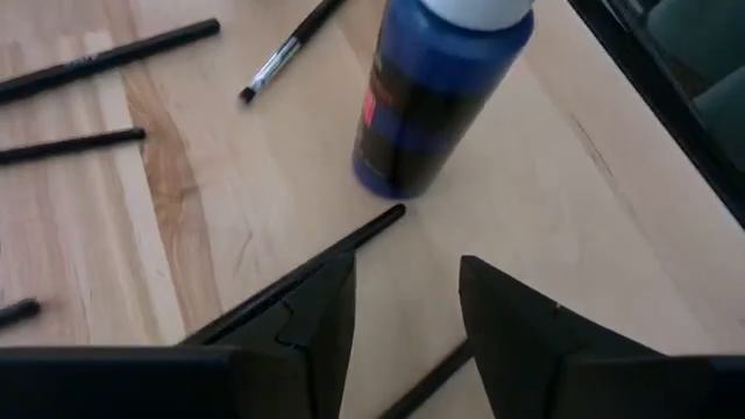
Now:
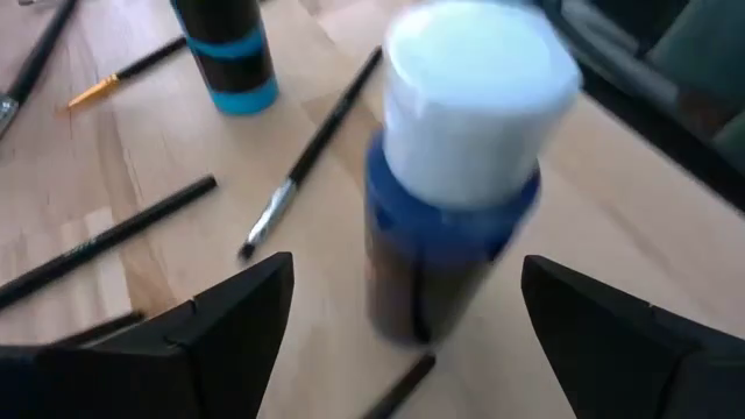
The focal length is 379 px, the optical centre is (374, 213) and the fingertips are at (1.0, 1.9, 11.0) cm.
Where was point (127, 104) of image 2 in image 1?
out of view
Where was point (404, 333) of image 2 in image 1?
[383, 171]
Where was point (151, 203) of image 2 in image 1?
[153, 33]
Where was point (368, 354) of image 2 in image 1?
[346, 197]
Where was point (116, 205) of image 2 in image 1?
[116, 31]
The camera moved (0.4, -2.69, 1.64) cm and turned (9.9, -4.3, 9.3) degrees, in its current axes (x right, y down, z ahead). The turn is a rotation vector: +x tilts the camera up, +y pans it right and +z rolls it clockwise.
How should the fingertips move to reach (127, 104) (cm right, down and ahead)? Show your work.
In image 1: out of view, so can't triangulate
Estimated depth ≈ 19.4 cm
Right of the camera ≈ -12.8 cm
Down from the camera ≈ -5.7 cm
From the fingertips = (right, down, depth) - fingertips = (-12.8, -5.7, 19.4) - (1.0, 1.9, 11.0) = (-13.8, -7.6, 8.4) cm
Would closing now pinch that exact spot? no
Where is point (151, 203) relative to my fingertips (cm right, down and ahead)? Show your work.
In image 1: (153, 33)
Lens distortion: small
With the camera's turn undone = (153, 33) rotated by (-9.9, 4.3, -9.3) degrees = (182, 144)
Parallax in y = 144 - 203 = -59 px
Pixels from centre = 144 - 213 = -69 px
Depth = (focal length × move down - pixels from centre × move ahead) / parallax = (379 × (-2.69) - (-69) × 1.64) / (-59) = (-1019.51 - (-113.16)) / (-59) = -906.35 / (-59) = 15.4 cm
Right of the camera = (x - centre x) × depth / focal length = (151 - 374) × 15.4 / 379 = -9.1 cm
Down from the camera = (y - centre y) × depth / focal length = (203 - 213) × 15.4 / 379 = -0.4 cm
From the fingertips = (right, down, depth) - fingertips = (-9.1, -0.4, 15.4) - (1.0, 1.9, 11.0) = (-10.1, -2.3, 4.4) cm
Would closing now pinch that exact spot? no
